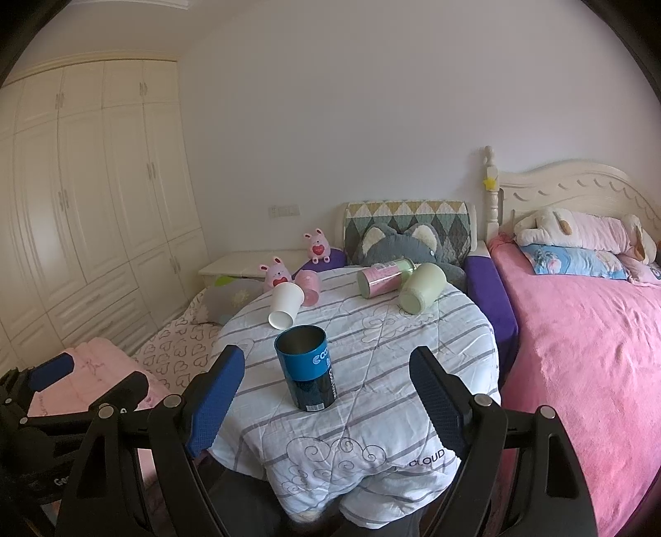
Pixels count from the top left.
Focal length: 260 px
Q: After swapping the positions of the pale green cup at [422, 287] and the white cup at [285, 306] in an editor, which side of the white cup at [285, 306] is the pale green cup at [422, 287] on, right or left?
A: left
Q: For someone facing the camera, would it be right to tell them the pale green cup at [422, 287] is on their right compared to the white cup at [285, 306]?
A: no
